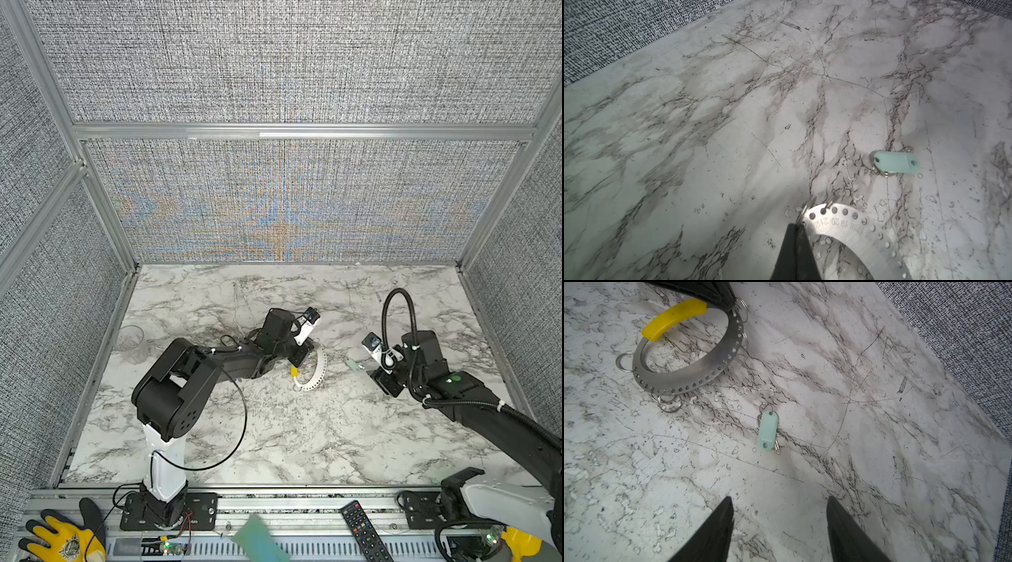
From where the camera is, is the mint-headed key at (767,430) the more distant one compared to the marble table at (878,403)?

no

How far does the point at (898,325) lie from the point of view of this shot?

338 mm, roughly.

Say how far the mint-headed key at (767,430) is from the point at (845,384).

That's roughly 151 mm.

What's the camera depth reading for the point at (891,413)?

Roughly 272 mm.

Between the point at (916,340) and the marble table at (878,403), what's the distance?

Estimated: 200 mm.

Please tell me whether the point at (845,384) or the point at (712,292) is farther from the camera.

My answer is the point at (845,384).

